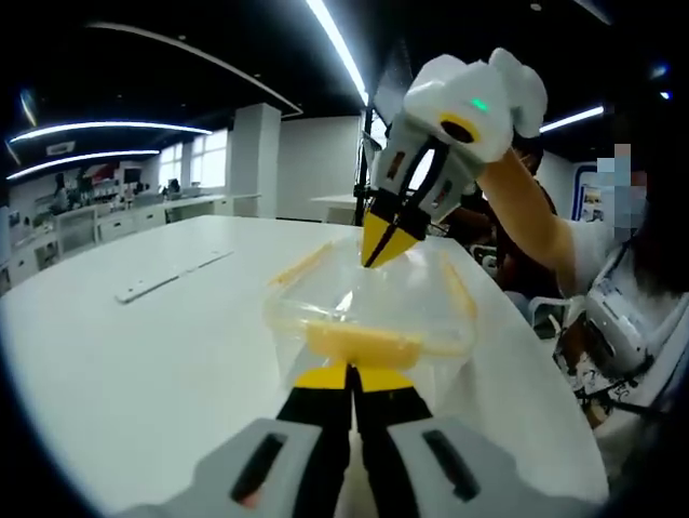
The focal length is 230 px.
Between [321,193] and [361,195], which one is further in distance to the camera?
[321,193]

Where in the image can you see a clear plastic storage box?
(372, 309)

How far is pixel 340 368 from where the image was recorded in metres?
0.101

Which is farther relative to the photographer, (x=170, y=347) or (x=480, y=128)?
(x=170, y=347)

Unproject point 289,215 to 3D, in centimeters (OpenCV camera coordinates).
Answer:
(-128.7, -101.6, 520.9)

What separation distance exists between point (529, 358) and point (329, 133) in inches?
211.67

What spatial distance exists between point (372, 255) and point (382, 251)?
0.010 meters

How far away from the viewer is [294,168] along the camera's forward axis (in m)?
4.952

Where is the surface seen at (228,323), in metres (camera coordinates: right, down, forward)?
(-0.132, 0.073, 0.227)

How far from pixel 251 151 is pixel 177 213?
1.932 metres

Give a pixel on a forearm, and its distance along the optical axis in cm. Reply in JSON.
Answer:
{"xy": [518, 201], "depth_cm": 20.8}

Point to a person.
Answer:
[631,291]

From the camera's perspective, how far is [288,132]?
4776mm

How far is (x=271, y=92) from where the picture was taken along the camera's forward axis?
10.204 ft

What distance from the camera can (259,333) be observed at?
219 mm

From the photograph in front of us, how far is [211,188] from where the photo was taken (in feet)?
15.940

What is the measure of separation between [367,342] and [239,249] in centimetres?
47.0

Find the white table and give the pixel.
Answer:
[139, 357]

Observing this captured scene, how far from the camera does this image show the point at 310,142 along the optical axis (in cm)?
474.7

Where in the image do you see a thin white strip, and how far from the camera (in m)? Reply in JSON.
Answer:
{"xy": [172, 275], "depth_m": 0.325}

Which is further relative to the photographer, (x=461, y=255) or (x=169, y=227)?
(x=169, y=227)

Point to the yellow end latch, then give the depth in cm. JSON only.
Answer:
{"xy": [360, 343], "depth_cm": 11.2}

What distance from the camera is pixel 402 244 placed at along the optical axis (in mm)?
181
